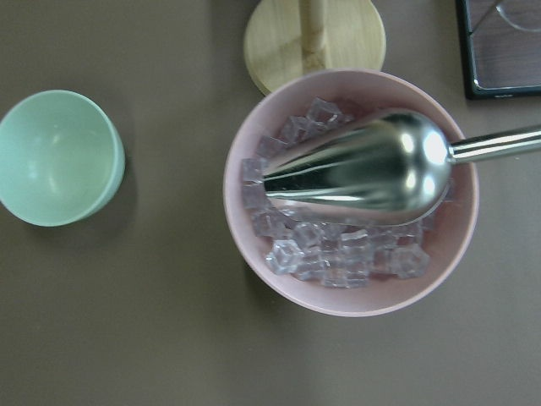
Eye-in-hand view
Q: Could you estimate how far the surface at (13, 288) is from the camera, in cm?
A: approx. 42.9cm
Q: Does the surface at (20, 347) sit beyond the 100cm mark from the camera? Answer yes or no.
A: no
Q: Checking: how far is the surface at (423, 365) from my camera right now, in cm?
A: approx. 38.5cm
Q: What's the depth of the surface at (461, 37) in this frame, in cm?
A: approx. 41.3cm
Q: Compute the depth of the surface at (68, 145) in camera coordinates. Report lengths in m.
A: approx. 0.430m
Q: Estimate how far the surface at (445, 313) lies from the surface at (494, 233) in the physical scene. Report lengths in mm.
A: approx. 94mm
